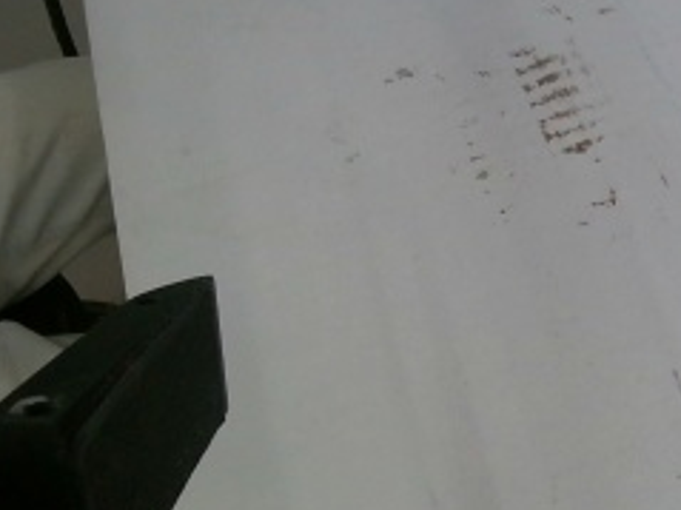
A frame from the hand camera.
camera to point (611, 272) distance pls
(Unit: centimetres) Roughly 28.8 cm
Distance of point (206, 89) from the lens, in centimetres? Roughly 35.0 cm
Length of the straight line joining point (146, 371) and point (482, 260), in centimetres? Roughly 24.0 cm
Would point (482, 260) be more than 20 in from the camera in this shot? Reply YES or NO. NO
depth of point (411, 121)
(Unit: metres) Roughly 0.330 m
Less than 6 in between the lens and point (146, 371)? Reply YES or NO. YES
